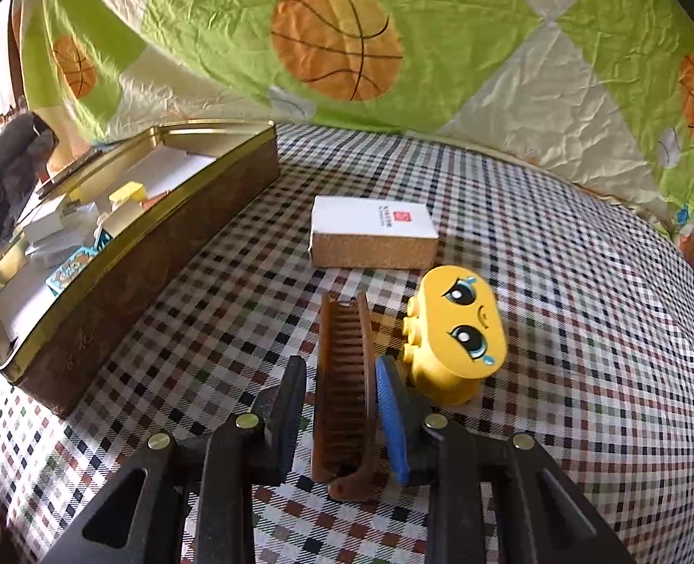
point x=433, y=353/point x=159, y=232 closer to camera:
point x=433, y=353
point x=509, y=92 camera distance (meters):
0.249
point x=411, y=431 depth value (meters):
0.074
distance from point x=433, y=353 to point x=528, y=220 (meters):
0.208
